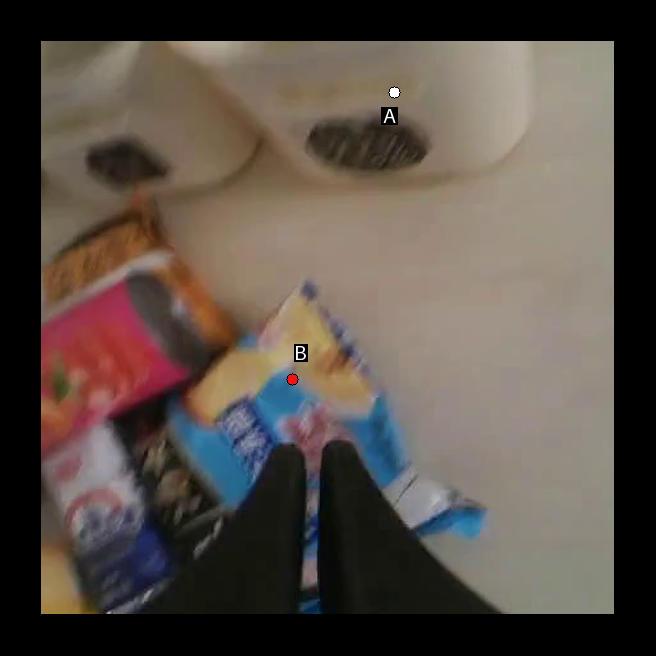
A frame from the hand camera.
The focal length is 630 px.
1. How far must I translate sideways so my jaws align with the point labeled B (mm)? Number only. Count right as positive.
-11
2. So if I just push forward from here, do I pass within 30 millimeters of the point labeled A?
no
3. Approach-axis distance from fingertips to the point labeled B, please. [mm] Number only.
203
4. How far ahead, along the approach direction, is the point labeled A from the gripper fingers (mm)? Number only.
219
